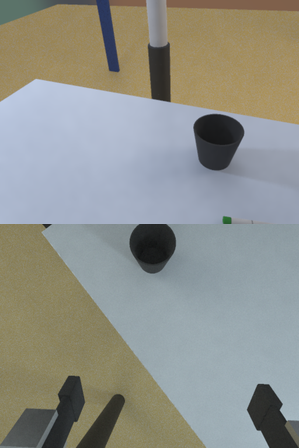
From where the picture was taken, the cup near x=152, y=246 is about 0.45 meters away.
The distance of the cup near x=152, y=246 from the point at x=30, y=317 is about 1.15 meters.
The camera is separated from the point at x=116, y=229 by 0.46 meters.
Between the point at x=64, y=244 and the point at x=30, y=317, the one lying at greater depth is the point at x=30, y=317.
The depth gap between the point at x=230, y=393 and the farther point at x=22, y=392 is 0.82 meters.
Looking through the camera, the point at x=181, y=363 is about 0.44 meters away.
